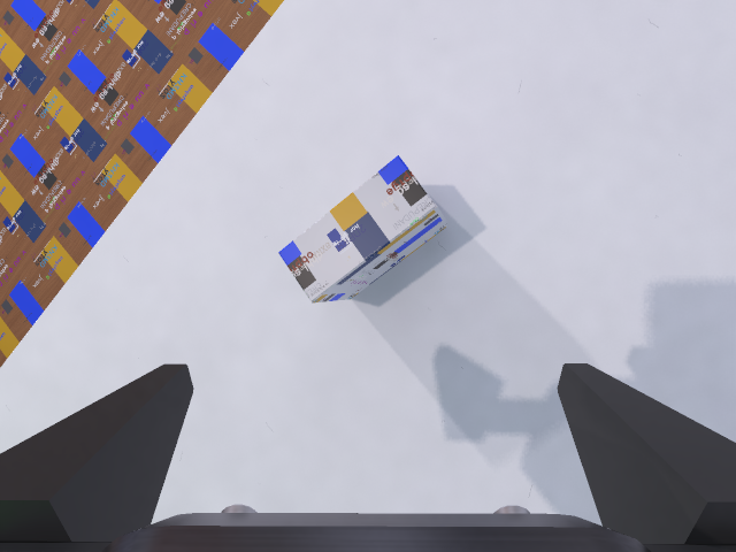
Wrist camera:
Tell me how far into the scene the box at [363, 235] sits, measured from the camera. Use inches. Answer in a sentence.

From where the picture was taken, the box at [363, 235] is about 7.7 in away.

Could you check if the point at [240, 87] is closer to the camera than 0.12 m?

no

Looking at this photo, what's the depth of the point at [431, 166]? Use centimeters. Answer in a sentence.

The point at [431, 166] sits 24.7 cm from the camera.

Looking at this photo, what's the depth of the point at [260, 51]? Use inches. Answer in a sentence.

The point at [260, 51] appears at a camera distance of 10.9 in.

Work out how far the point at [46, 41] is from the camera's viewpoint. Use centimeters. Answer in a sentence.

In camera coordinates, the point at [46, 41] has a depth of 128.4 cm.

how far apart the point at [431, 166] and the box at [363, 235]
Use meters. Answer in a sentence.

The actual distance between the point at [431, 166] and the box at [363, 235] is close to 0.078 m.

